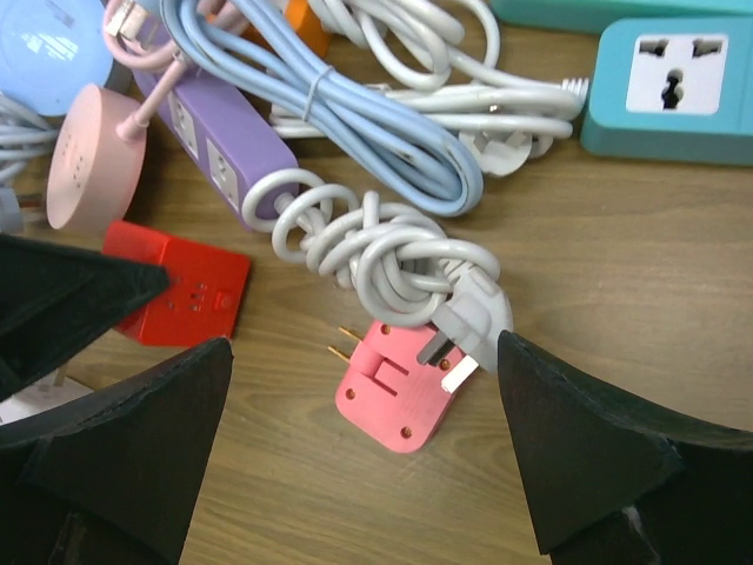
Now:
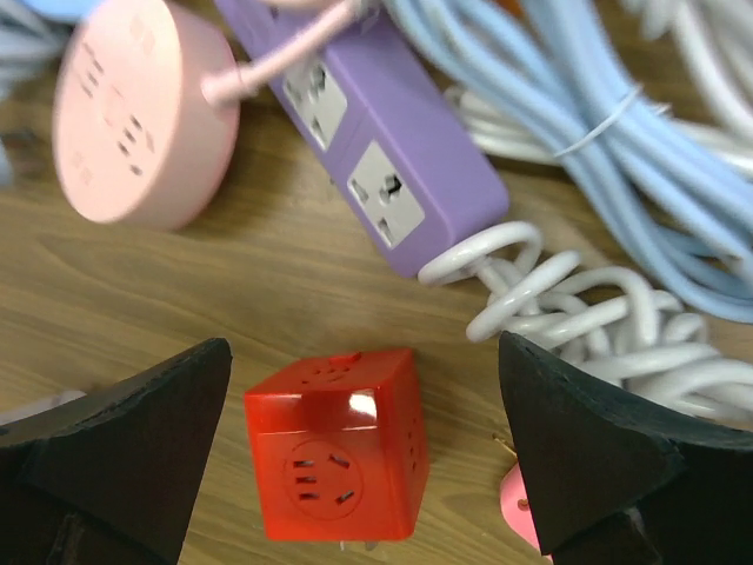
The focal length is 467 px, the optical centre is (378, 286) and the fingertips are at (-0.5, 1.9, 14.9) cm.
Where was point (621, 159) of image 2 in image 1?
[336, 112]
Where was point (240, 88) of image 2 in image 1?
[135, 124]
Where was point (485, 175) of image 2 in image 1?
[277, 146]
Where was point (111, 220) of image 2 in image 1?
[65, 223]
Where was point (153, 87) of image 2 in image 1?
[89, 134]
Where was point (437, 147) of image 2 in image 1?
[243, 134]
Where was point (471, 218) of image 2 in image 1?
[261, 170]
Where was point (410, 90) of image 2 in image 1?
[231, 106]
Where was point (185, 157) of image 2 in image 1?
[106, 171]
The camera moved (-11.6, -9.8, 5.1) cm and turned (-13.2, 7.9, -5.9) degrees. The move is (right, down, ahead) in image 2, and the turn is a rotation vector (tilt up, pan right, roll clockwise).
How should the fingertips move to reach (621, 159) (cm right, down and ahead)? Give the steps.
In image 1: (336, 112)
Lens distortion: small
With the camera's turn undone = (336, 112) rotated by (13.2, -7.9, 5.9) degrees = (287, -38)
Disparity in x = 287 - 621 = -334 px
Pixels from centre = 287 - 378 = -91 px
Depth = (focal length * move right - pixels from centre * move ahead) / disparity = (467 * (-11.6) - (-91) * 5.1) / (-334) = (-5417.2 - (-464.1)) / (-334) = -4953.1 / (-334) = 14.8 cm
Right of the camera: about 7.8 cm
Down from the camera: about -4.1 cm
From the fingertips = (right, down, depth) - fingertips = (7.8, -4.1, 14.8) - (-0.5, 1.9, 14.9) = (8.3, -6.0, -0.1) cm
Would closing now pinch that exact spot? no
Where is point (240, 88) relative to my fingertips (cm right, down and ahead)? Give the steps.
In image 1: (135, 124)
Lens distortion: small
With the camera's turn undone = (135, 124) rotated by (13.2, -7.9, 5.9) degrees = (35, -68)
Disparity in x = 35 - 240 = -205 px
Pixels from centre = 35 - 378 = -343 px
Depth = (focal length * move right - pixels from centre * move ahead) / disparity = (467 * (-11.6) - (-343) * 5.1) / (-205) = (-5417.2 - (-1749.3)) / (-205) = -3667.9 / (-205) = 17.9 cm
Right of the camera = (x - centre x) * depth / focal length = (240 - 378) * 17.9 / 467 = -5.3 cm
Down from the camera = (y - centre y) * depth / focal length = (88 - 286) * 17.9 / 467 = -7.6 cm
From the fingertips = (right, down, depth) - fingertips = (-5.3, -7.6, 17.9) - (-0.5, 1.9, 14.9) = (-4.8, -9.5, 3.0) cm
Would closing now pinch that exact spot? no
